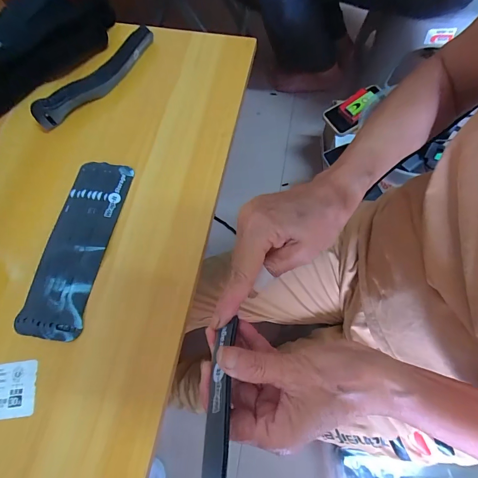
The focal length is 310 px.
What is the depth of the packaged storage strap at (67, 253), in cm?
34.1
